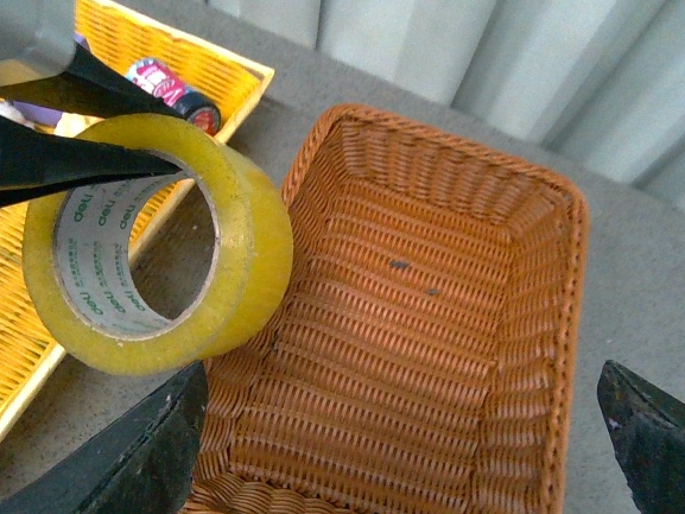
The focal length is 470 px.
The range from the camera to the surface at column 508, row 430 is 33 cm.
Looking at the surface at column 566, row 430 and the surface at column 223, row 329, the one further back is the surface at column 566, row 430.
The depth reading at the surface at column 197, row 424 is 10 cm.
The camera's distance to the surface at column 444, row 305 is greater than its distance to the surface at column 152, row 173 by 19 cm.
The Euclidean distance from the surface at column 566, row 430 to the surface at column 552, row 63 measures 35 cm.
